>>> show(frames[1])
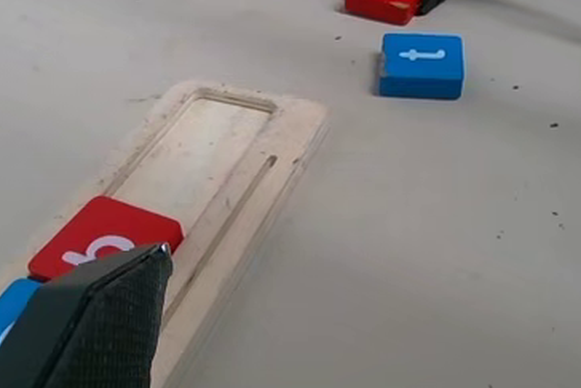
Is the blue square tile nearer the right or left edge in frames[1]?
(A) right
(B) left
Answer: (A)
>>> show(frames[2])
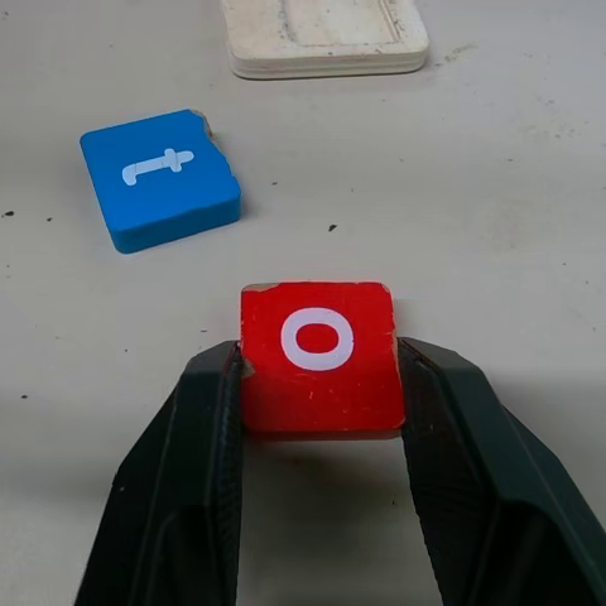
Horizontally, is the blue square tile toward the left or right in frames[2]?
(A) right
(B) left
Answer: (B)
